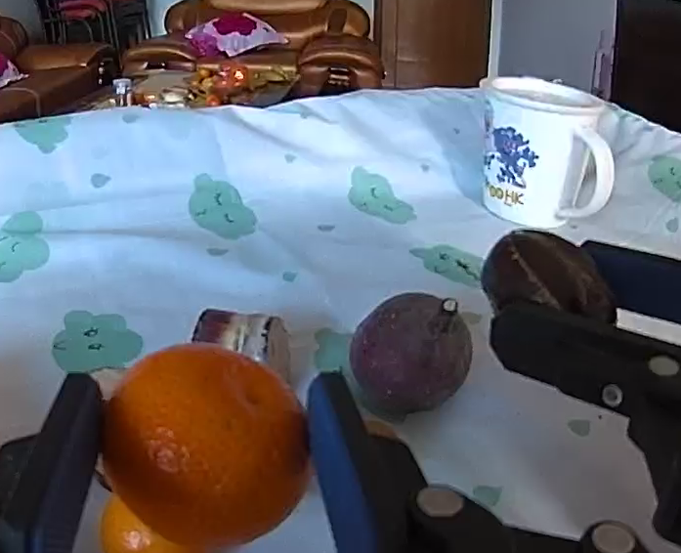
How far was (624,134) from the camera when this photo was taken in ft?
1.707

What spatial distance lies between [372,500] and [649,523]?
18.0 centimetres

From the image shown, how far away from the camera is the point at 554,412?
0.255 metres

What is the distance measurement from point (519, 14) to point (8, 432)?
13.748 ft

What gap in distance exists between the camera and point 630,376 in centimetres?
11.8

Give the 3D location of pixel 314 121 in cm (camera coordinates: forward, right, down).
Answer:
(46.6, -1.9, -12.3)

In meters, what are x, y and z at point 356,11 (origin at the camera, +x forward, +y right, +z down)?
(3.640, 0.160, -1.709)

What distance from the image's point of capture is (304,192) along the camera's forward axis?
0.441 m

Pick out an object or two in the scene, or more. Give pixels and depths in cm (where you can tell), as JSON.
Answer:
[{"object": "smaller orange", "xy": [143, 545]}, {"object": "counter", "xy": [182, 243], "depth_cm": 36.1}]

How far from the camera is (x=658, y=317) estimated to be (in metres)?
0.165

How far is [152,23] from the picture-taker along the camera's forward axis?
13.060 feet

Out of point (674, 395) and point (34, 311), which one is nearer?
point (674, 395)

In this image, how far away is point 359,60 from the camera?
3.264m

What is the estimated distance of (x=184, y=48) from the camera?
320.2 cm

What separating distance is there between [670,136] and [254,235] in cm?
40.9

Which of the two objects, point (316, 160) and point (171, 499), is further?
point (316, 160)

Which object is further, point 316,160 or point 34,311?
point 316,160

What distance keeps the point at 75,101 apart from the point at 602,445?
120.82 inches
